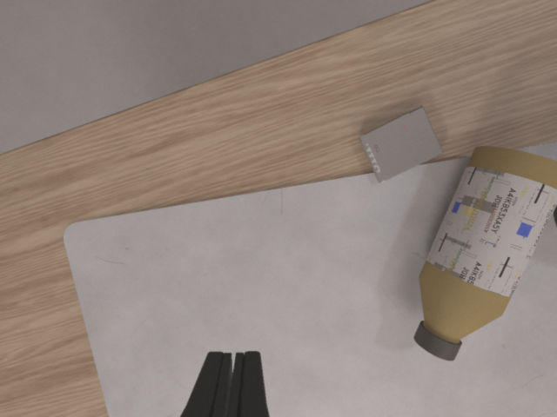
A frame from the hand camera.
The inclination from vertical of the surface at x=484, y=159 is 18 deg.
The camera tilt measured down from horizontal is 81 deg.
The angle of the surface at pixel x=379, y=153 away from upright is 90 deg.
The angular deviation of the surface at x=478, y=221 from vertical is 45 deg.
